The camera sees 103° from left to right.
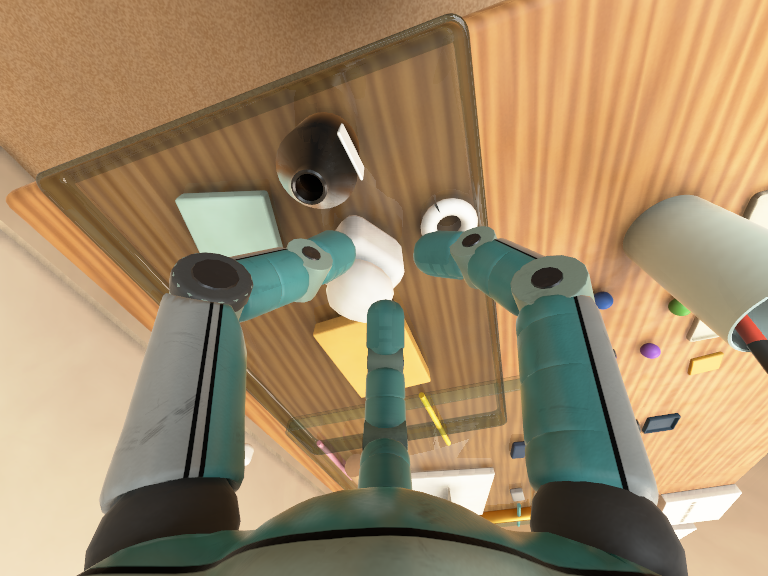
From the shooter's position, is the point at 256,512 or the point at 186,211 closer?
the point at 186,211

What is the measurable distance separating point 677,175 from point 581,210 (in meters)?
0.084

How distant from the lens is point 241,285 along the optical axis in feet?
0.252

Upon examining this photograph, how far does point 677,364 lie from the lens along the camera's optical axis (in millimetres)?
467

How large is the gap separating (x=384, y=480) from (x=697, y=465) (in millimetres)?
1008

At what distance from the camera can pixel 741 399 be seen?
0.534m

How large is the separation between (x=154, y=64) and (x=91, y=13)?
147mm

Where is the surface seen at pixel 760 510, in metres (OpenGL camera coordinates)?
(2.669, -1.577, -2.172)

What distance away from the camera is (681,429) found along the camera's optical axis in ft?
1.963

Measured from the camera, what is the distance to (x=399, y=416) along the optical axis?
0.127 meters

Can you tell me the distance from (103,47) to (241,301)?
1.178m

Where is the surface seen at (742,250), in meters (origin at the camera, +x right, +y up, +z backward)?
(0.270, 0.028, -0.231)

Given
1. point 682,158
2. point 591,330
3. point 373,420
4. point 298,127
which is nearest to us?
point 591,330

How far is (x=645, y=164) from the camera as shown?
27.9 centimetres

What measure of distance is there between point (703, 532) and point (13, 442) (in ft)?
12.375

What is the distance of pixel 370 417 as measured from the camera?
12.7 centimetres

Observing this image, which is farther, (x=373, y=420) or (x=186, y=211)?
(x=186, y=211)

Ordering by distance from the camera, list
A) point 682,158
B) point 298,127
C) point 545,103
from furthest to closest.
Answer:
point 682,158 → point 545,103 → point 298,127

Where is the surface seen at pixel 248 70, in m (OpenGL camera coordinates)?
(-0.367, 0.589, -0.830)

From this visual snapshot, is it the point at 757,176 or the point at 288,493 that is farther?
the point at 288,493

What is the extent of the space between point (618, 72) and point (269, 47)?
87.4 centimetres

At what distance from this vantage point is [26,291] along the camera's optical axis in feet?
3.063

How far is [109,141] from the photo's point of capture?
0.932 m
